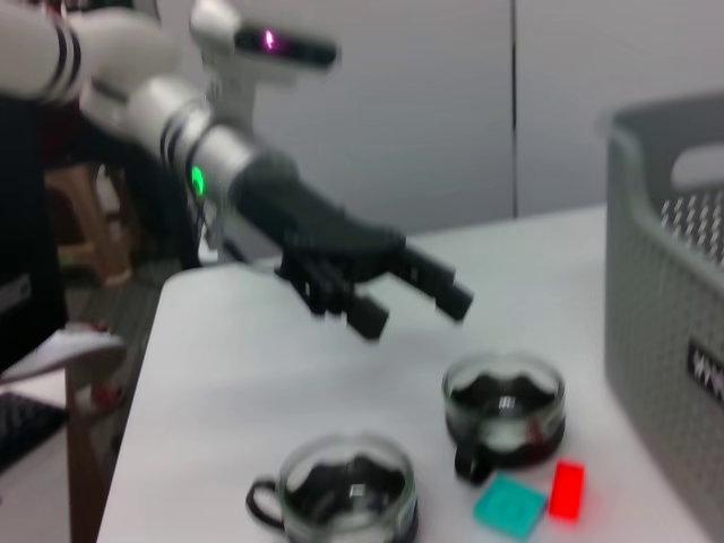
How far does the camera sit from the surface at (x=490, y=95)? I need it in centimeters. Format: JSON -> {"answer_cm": 78.3}
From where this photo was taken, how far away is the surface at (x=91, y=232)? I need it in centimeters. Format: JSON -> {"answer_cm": 233.4}
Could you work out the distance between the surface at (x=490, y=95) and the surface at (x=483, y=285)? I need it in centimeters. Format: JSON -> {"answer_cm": 27.0}
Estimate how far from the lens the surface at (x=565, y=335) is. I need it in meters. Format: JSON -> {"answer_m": 0.537}
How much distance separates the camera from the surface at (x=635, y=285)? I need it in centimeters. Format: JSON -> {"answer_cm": 40.2}
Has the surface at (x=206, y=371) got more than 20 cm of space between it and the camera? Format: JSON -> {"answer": true}
